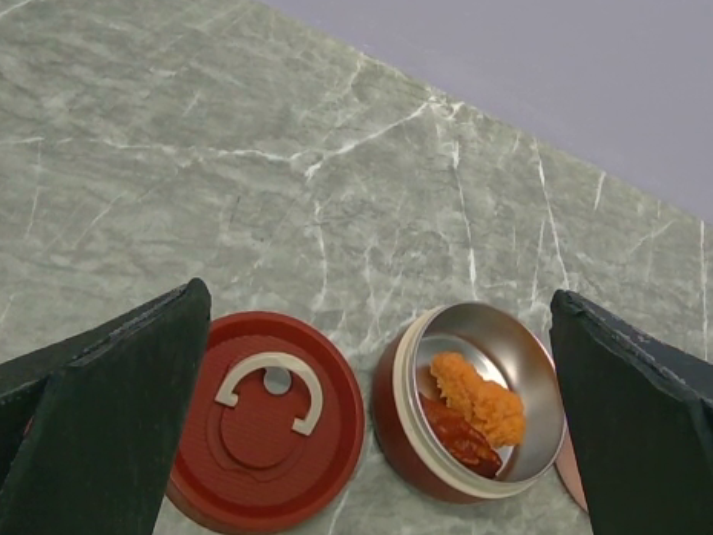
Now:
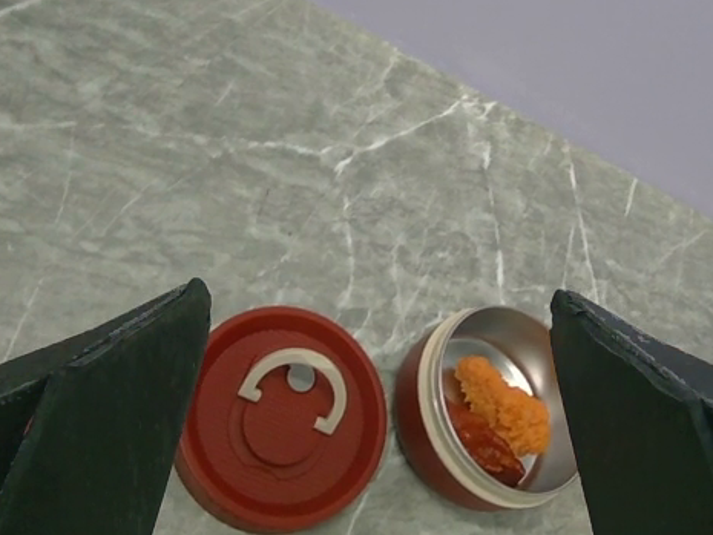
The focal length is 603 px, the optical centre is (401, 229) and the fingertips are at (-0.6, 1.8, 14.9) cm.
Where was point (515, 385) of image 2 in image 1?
[490, 379]
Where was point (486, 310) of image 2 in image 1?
[459, 306]
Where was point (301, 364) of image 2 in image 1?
[277, 367]
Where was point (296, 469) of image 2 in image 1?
[276, 471]
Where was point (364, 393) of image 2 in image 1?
[341, 393]
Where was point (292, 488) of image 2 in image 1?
[272, 489]
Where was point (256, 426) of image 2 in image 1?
[234, 430]
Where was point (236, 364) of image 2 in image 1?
[213, 370]
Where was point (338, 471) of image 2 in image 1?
[317, 471]
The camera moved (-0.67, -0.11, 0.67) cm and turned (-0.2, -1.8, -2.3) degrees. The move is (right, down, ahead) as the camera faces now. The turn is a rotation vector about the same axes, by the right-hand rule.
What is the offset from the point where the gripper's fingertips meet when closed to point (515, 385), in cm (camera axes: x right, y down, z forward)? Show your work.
Match in image 1: (490, 379)
Lens distortion: small
With the camera's turn undone = (490, 379) rotated by (0.2, 1.8, 2.3) degrees = (503, 381)
Parallax in x = 503 - 515 = -12 px
Pixels from centre = 503 - 401 = 102 px
Depth = (focal length * move right - pixels from centre * move ahead) / parallax = (603 * (-0.67) - 102 * 0.67) / (-12) = (-404.01 - 68.34) / (-12) = -472.35 / (-12) = 39.4 cm
Right of the camera = (x - centre x) * depth / focal length = (515 - 401) * 39.4 / 603 = 7.4 cm
Down from the camera = (y - centre y) * depth / focal length = (385 - 229) * 39.4 / 603 = 10.2 cm
Offset = (right, down, depth) - fingertips = (7.4, 10.2, 39.4) - (-0.6, 1.8, 14.9) = (8.0, 8.4, 24.5) cm
Is that point where the fingertips would close? no
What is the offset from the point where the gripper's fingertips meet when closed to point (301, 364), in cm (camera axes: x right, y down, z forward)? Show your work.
Match in image 1: (277, 367)
Lens distortion: small
With the camera's turn undone = (277, 367) rotated by (0.2, 1.8, 2.3) degrees = (291, 359)
Parallax in x = 291 - 301 = -10 px
Pixels from centre = 291 - 401 = -110 px
Depth = (focal length * move right - pixels from centre * move ahead) / parallax = (603 * (-0.67) - (-110) * 0.67) / (-10) = (-404.01 - (-73.7)) / (-10) = -330.31 / (-10) = 33.0 cm
Right of the camera = (x - centre x) * depth / focal length = (301 - 401) * 33.0 / 603 = -5.5 cm
Down from the camera = (y - centre y) * depth / focal length = (364 - 229) * 33.0 / 603 = 7.4 cm
Offset = (right, down, depth) - fingertips = (-5.5, 7.4, 33.0) - (-0.6, 1.8, 14.9) = (-4.9, 5.6, 18.1) cm
Is that point where the fingertips would close? no
